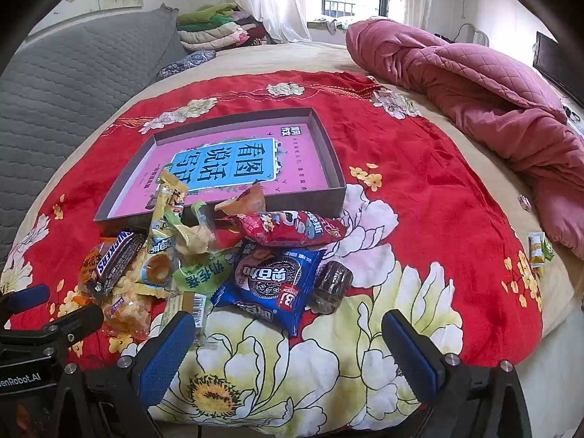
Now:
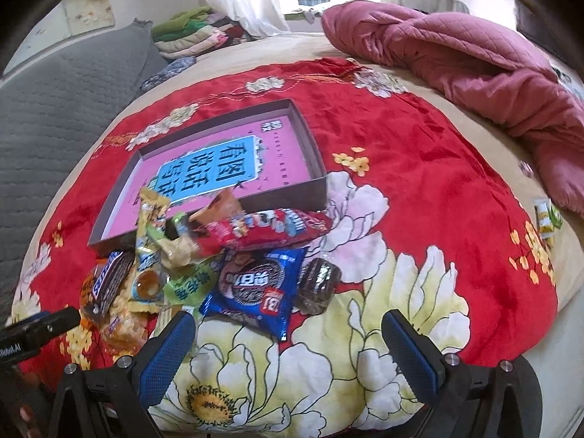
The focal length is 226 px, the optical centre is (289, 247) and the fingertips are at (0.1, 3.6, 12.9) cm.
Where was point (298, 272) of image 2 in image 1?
[315, 273]
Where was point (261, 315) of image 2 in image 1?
[276, 309]
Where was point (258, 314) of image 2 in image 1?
[274, 308]
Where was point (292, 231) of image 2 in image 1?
[311, 233]
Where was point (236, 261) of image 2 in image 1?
[255, 255]
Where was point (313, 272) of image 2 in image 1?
[329, 273]
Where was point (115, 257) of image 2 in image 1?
[125, 236]
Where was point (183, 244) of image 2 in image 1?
[201, 232]
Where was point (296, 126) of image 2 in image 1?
[316, 135]
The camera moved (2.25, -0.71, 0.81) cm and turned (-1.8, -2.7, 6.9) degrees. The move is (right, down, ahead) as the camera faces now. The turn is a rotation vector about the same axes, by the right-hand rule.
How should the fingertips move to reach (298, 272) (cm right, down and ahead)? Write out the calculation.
Same point in image 1: (315, 273)
Lens distortion: small
Corrected for the turn = (315, 273) rotated by (1.8, 2.7, -6.9) degrees = (328, 262)
Disparity in x = 328 − 298 = 30 px
Pixels from centre = 328 − 289 = 39 px
Depth = (focal length × move right − pixels from centre × move ahead) / disparity = (226 × 2.25 − 39 × 0.81) / 30 = (508.5 − 31.59) / 30 = 476.91 / 30 = 15.9 cm
Right of the camera = (x − centre x) × depth / focal length = (298 − 289) × 15.9 / 226 = 0.6 cm
Down from the camera = (y − centre y) × depth / focal length = (272 − 247) × 15.9 / 226 = 1.8 cm
From the fingertips = (right, down, depth) − fingertips = (0.6, 1.8, 15.9) − (0.1, 3.6, 12.9) = (0.5, -1.8, 3.0) cm
Between the fingers? no
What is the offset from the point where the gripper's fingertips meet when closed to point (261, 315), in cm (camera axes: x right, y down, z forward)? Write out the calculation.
Same point in image 1: (276, 309)
Lens distortion: small
Corrected for the turn = (276, 309) rotated by (1.8, 2.7, -6.9) degrees = (294, 302)
Disparity in x = 294 − 261 = 33 px
Pixels from centre = 294 − 289 = 5 px
Depth = (focal length × move right − pixels from centre × move ahead) / disparity = (226 × 2.25 − 5 × 0.81) / 33 = (508.5 − 4.05) / 33 = 504.45 / 33 = 15.3 cm
Right of the camera ≈ -2.0 cm
Down from the camera ≈ 4.8 cm
From the fingertips = (right, down, depth) − fingertips = (-2.0, 4.8, 15.3) − (0.1, 3.6, 12.9) = (-2.1, 1.2, 2.4) cm
Between the fingers? no
